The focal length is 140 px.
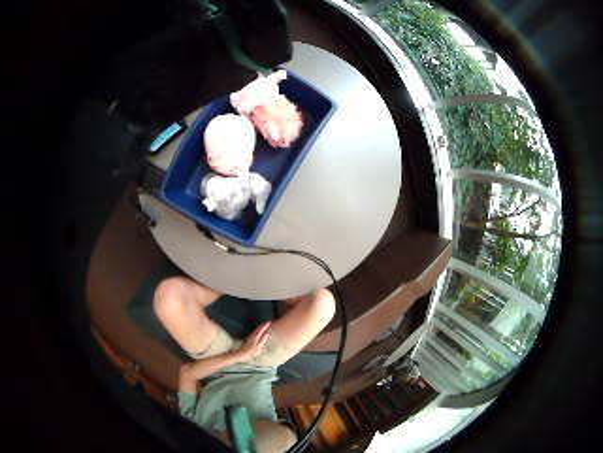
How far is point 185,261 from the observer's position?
1.062ft

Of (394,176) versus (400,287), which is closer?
(394,176)

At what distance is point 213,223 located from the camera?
24.2 cm

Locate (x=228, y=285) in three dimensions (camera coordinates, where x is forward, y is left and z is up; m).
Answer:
(0.370, 0.232, -0.204)

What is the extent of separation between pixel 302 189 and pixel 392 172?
354 mm

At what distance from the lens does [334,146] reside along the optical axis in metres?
0.384

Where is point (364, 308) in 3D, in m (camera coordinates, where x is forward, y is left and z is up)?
(0.656, -0.318, -0.491)

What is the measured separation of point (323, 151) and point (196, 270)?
1.660 ft

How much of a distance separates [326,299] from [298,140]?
0.476m

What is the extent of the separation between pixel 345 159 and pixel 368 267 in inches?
32.24

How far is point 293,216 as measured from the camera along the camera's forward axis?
390mm

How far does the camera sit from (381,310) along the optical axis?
2.211ft

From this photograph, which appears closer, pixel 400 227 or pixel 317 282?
pixel 317 282

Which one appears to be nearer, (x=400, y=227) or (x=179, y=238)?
(x=179, y=238)

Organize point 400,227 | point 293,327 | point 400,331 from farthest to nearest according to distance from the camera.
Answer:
point 400,331
point 400,227
point 293,327

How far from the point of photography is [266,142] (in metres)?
0.318

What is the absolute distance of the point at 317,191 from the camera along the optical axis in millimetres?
396

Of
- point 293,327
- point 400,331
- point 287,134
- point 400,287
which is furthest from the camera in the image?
point 400,331

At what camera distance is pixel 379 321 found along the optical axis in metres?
0.710

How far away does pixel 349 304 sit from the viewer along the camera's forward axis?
0.714 meters

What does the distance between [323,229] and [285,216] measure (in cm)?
12.0

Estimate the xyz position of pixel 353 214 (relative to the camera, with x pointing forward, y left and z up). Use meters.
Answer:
(0.444, -0.152, 0.013)

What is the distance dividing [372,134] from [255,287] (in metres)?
0.623
